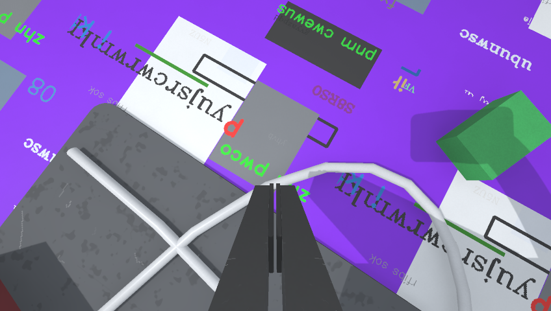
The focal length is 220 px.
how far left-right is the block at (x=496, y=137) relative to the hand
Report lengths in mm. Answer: 112 mm to the right.
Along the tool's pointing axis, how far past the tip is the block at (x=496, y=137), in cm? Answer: 3.6 cm.
